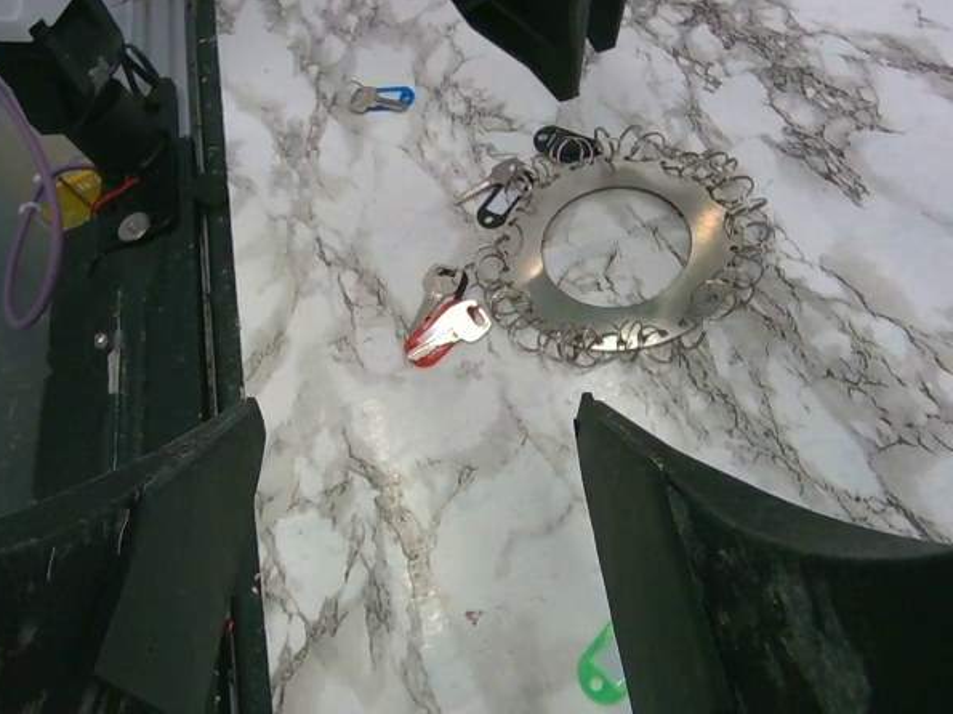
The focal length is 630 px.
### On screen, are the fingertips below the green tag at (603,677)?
No.

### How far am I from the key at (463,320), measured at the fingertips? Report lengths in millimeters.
Right now, the key at (463,320) is 231 millimeters from the gripper tips.

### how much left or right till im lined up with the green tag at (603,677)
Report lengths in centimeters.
With respect to the gripper tips, the lateral displacement of the green tag at (603,677) is 7.5 centimeters to the right.

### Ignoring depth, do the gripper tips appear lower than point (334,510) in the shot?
No.

